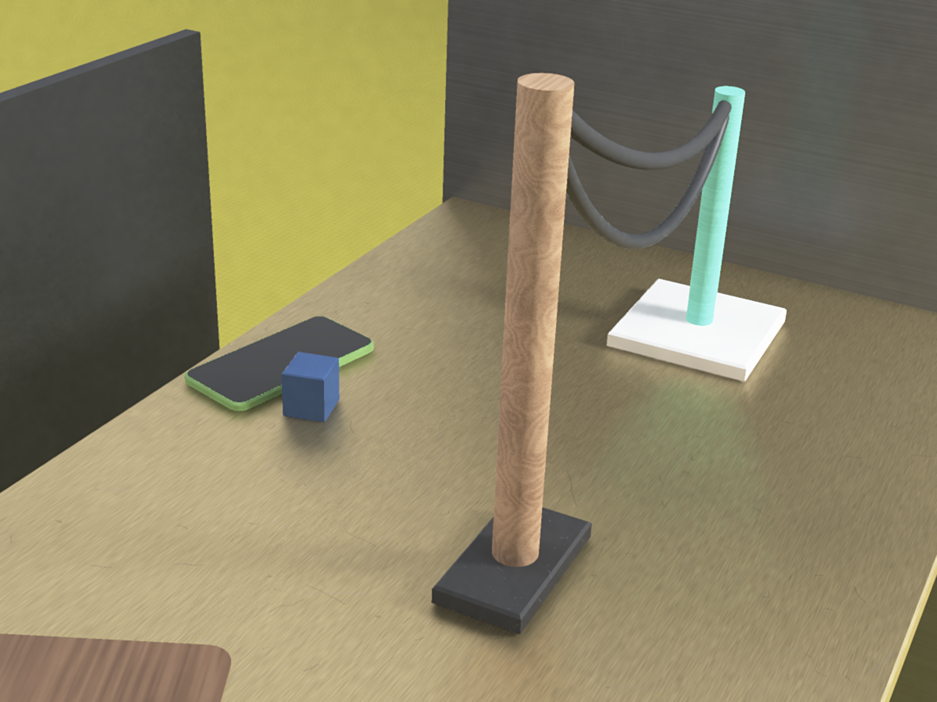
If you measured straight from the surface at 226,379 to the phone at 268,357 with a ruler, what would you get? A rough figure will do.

~2 inches

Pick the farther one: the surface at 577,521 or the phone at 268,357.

My answer is the phone at 268,357.

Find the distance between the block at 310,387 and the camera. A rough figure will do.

About 39 inches from the camera.

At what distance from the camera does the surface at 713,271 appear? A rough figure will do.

It's about 44 inches away.

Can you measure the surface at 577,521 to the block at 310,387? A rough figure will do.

approx 9 inches

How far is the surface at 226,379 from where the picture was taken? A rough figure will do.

The surface at 226,379 sits about 41 inches away.

